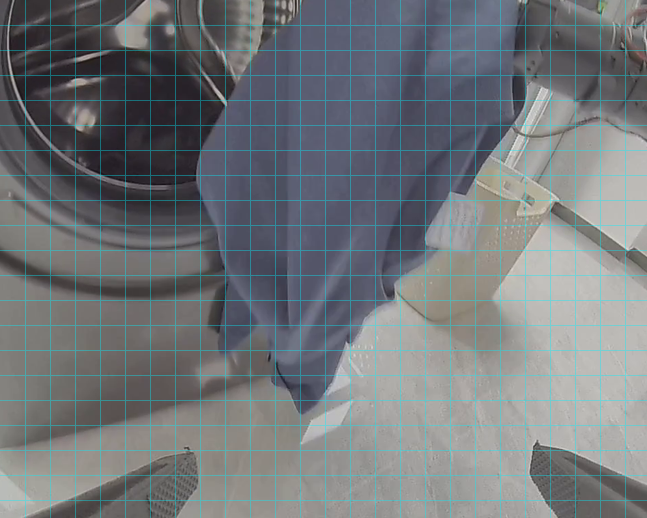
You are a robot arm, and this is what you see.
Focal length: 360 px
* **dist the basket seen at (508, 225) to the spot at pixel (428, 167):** 62 centimetres
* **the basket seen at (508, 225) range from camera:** 69 centimetres
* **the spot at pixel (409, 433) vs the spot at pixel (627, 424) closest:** the spot at pixel (409, 433)
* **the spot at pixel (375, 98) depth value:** 16 centimetres
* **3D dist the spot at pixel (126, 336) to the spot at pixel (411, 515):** 45 centimetres
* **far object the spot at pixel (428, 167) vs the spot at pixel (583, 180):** the spot at pixel (583, 180)
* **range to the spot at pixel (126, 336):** 36 centimetres
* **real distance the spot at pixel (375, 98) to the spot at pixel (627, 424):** 103 centimetres
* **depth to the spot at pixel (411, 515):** 43 centimetres
